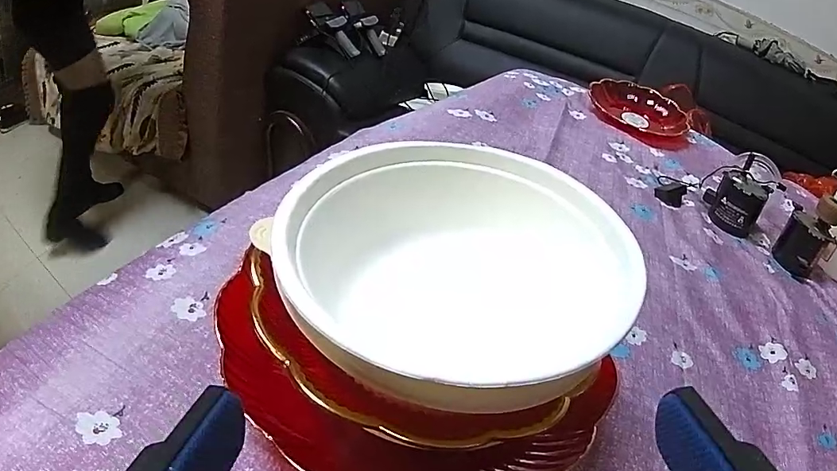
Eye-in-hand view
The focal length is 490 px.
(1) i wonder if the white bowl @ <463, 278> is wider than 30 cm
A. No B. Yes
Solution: A
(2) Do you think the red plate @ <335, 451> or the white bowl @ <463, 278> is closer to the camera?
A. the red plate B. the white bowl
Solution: A
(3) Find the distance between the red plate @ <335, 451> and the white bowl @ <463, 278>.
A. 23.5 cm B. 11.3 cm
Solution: B
